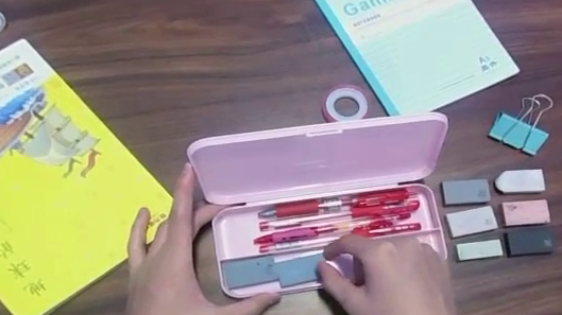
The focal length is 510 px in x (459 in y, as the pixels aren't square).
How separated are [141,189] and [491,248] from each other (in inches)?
12.76

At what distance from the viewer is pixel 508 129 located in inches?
18.96

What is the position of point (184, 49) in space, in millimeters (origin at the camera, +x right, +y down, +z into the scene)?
(-92, -114, 540)

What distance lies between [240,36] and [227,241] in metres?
0.23

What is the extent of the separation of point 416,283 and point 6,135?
1.270ft

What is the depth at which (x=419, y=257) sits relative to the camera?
36.0 centimetres

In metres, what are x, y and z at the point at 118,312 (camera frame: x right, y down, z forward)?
(-0.139, 0.149, 0.439)

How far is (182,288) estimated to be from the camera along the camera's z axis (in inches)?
15.30

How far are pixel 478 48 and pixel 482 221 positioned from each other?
7.89 inches

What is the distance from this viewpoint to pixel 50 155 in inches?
19.20

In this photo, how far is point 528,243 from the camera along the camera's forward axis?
445mm

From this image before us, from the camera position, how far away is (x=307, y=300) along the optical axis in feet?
1.46

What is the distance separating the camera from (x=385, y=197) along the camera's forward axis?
463 mm

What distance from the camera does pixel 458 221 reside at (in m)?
0.45

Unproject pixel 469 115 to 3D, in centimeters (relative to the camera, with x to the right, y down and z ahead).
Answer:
(18.8, -4.7, 50.4)

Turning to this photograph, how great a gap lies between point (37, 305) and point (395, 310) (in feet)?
0.98

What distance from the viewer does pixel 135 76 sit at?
0.53 metres

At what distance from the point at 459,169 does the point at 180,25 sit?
12.43 inches
